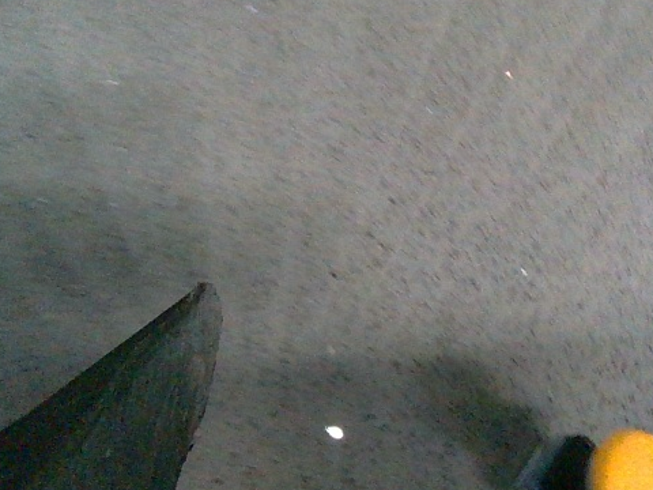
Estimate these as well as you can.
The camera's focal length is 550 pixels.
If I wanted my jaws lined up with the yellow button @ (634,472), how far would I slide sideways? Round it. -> right by 0.08 m
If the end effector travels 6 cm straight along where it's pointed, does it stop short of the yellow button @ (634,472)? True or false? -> false
